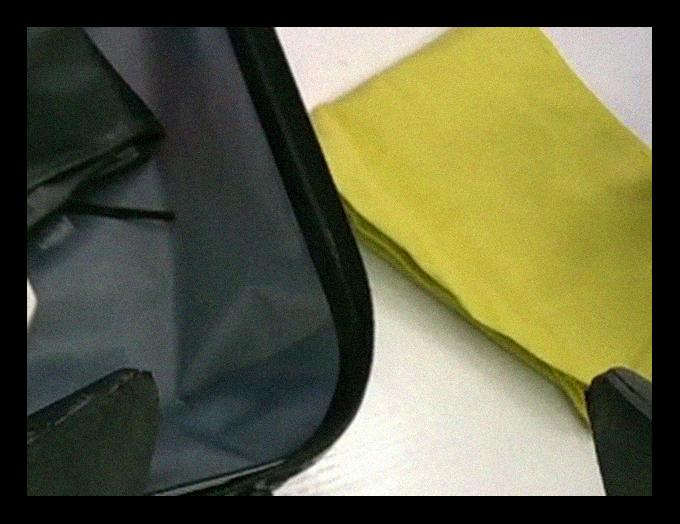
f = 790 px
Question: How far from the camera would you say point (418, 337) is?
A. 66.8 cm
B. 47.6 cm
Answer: B

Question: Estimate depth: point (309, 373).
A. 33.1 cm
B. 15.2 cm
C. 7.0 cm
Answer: A

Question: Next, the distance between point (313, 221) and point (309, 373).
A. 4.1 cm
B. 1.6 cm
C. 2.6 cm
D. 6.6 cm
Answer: D

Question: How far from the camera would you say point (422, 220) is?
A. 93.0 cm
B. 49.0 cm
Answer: B

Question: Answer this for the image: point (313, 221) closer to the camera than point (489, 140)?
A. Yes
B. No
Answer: A

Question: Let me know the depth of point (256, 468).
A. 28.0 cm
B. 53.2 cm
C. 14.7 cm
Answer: A

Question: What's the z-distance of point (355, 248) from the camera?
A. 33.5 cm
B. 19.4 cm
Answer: A

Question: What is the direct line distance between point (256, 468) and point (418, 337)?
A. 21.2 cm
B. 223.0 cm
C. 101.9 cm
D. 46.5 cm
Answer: A

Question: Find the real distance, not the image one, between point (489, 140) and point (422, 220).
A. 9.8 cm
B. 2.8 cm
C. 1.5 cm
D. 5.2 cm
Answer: A

